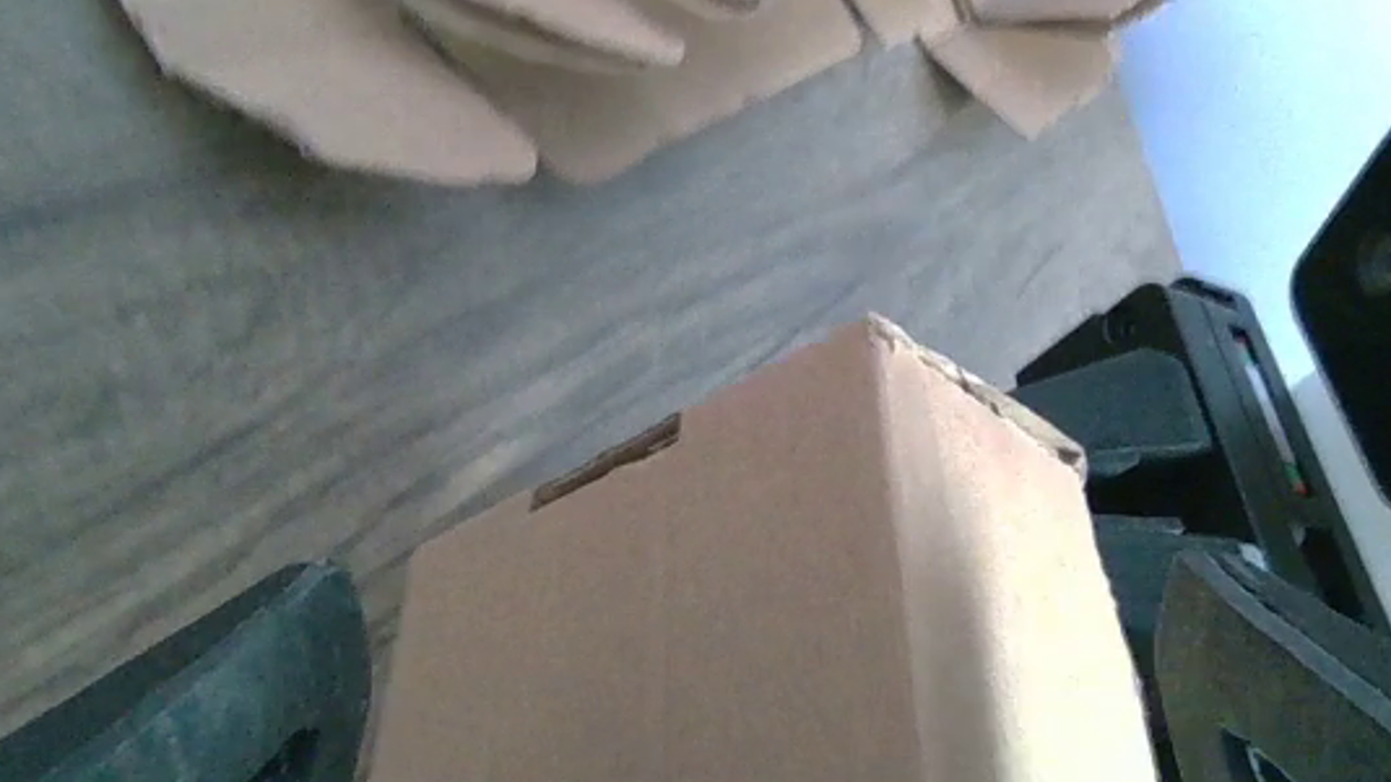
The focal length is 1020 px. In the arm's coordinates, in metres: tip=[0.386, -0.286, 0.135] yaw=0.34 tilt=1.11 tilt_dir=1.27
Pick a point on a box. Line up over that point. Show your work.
Box: at (807, 627)
Spot straight below the gripper: (182, 630)
Gap right in the picture ≈ 0.011 m
Gap up in the picture ≈ -0.001 m
Picture right, in the arm's axes = (cos(yaw), sin(yaw)) = (cos(0.34), sin(0.34)) = (0.943, 0.333)
Picture up, in the arm's axes = (-sin(yaw), cos(yaw)) = (-0.333, 0.943)
Move = gap right × picture right + gap up × picture up = 0.011 × (0.943, 0.333) + (-0.001) × (-0.333, 0.943) = (0.011, 0.003) m
Goal = tip + move = (0.386, -0.286) + (0.011, 0.003) = (0.397, -0.283) m
Length of the move = √(0.011² + 0.003²) = 0.011 m
Lined up to begin with (within 0.02 m)? 0.011 < 0.02, so yes
